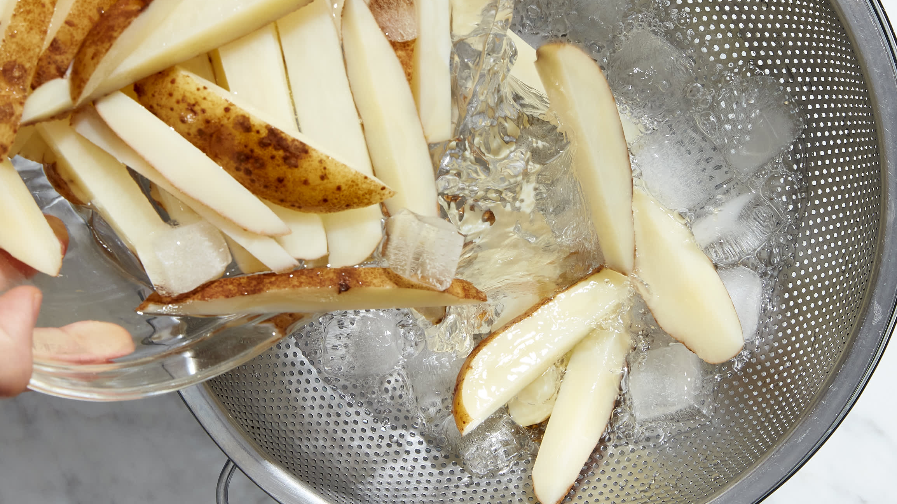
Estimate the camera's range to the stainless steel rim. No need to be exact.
From the viewpoint of this photo, the stainless steel rim is 320 mm away.
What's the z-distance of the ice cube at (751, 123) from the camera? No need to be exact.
The depth of the ice cube at (751, 123) is 374 mm.
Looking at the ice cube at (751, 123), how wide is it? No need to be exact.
A grasp on the ice cube at (751, 123) requires a jaw opening of about 27 mm.
